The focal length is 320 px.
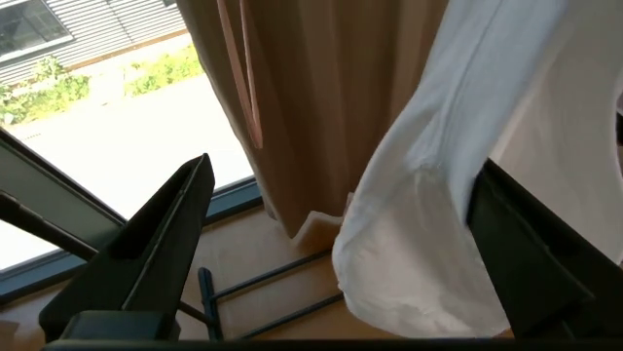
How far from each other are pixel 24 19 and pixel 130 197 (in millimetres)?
686

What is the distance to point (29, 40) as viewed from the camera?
73.3cm

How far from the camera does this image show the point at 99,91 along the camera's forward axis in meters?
0.88

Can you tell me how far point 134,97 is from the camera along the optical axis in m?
0.92

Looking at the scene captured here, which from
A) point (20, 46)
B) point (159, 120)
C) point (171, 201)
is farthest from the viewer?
point (159, 120)

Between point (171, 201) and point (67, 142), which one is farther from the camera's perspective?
point (67, 142)

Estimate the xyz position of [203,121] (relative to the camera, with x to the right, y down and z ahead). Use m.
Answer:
(-0.357, -0.191, 1.073)

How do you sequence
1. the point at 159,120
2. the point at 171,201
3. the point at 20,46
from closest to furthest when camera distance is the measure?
1. the point at 171,201
2. the point at 20,46
3. the point at 159,120

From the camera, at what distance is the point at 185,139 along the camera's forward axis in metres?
1.11

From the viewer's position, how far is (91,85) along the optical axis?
2.810 ft

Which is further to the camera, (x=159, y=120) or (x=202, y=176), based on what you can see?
(x=159, y=120)

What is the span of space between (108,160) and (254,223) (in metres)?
0.58

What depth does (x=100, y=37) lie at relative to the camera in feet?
2.53

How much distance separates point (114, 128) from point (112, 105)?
86 millimetres

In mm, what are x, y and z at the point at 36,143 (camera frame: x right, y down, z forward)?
(-808, -101, 926)

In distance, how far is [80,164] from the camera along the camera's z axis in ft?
3.40

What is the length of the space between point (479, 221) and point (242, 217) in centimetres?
127.8

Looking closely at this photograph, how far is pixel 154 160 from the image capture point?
113.0 centimetres

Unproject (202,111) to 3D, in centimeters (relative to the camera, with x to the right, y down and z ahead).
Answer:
(-35.1, -21.8, 104.3)

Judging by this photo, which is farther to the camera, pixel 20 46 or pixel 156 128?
pixel 156 128

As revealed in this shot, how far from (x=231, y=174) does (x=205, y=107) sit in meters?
0.36

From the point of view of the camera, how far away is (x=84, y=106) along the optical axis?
2.935 ft

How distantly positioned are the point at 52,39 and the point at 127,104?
23.0cm
